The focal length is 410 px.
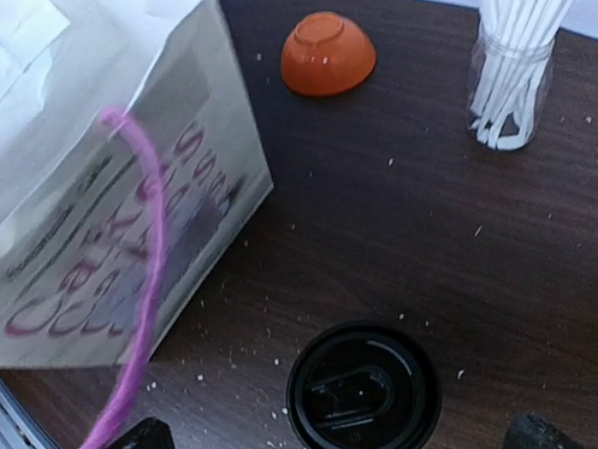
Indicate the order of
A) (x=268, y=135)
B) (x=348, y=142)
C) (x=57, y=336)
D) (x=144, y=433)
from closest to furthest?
(x=144, y=433), (x=57, y=336), (x=348, y=142), (x=268, y=135)

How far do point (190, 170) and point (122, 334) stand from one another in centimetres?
14.6

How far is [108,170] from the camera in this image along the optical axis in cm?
19.0

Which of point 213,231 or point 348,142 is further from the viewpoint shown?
point 348,142

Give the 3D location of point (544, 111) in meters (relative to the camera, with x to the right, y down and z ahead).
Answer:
(0.258, -0.121, 0.367)

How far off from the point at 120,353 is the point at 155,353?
4.9 cm

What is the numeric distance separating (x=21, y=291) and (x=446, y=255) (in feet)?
1.017

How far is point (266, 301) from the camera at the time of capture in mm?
356

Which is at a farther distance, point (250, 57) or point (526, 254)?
point (250, 57)

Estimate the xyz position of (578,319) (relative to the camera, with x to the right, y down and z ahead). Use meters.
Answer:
(0.226, 0.078, 0.272)

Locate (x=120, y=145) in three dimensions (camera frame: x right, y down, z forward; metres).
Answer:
(-0.089, -0.039, 0.188)

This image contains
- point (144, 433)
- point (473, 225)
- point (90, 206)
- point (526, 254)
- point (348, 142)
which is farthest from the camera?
point (348, 142)

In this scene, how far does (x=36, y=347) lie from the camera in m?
0.212

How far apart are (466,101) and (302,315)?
27.8 cm

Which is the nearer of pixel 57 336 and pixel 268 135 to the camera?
pixel 57 336

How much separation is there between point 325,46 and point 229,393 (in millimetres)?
361

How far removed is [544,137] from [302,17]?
370 mm

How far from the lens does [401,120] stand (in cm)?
40.6

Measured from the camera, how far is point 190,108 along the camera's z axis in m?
0.225

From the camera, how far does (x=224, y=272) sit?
0.379 metres

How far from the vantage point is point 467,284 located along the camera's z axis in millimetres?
314

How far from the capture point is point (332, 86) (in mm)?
439

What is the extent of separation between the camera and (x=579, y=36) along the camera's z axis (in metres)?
0.403
